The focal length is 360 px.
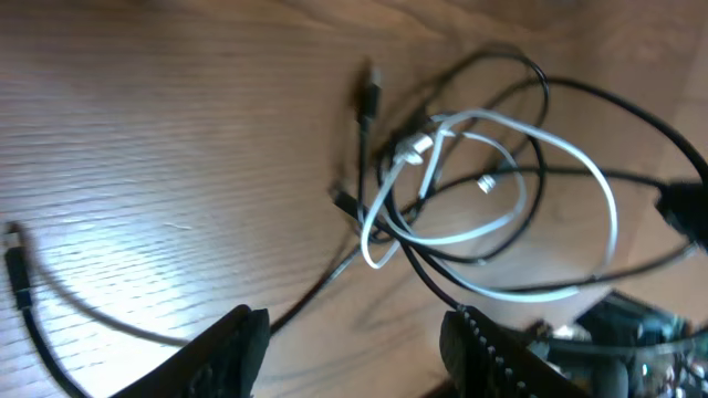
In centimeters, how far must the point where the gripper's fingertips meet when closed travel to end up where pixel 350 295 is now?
19.6

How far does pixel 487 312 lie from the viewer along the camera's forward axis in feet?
1.444

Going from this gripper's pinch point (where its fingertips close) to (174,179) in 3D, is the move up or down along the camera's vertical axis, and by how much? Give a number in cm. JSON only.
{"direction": "up", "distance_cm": 4.4}

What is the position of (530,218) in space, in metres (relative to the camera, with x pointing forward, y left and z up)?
(0.431, -0.209, -0.022)

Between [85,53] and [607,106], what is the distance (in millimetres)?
549

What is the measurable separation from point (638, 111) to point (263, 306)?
60.6 cm

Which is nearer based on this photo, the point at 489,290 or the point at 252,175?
the point at 252,175

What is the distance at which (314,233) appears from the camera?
247mm

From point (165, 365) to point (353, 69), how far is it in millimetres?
199

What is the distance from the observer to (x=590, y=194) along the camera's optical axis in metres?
0.519

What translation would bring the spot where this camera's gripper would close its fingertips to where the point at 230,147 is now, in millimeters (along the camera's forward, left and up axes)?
(100, 67, 62)

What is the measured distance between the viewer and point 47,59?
5.59 inches

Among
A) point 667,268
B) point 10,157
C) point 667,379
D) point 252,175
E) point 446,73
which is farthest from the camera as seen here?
point 667,379

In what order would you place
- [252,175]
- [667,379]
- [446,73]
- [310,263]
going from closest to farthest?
1. [252,175]
2. [310,263]
3. [446,73]
4. [667,379]

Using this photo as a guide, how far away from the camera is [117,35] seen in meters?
0.152

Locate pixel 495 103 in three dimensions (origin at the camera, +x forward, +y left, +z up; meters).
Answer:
(0.321, -0.124, 0.087)

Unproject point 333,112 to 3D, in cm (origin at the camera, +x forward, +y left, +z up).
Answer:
(22.7, 1.4, 5.5)

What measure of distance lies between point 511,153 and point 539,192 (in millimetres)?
95

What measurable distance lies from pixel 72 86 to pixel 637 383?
2.149m

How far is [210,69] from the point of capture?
0.178m

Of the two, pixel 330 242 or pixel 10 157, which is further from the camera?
pixel 330 242

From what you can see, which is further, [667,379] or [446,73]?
[667,379]

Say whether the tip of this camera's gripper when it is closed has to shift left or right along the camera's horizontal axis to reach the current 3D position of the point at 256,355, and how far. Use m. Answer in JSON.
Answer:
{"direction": "left", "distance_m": 0.026}

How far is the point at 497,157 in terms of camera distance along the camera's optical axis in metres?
0.350

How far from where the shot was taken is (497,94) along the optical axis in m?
0.320

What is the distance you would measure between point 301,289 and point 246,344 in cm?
17.1

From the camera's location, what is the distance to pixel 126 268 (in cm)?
18.3
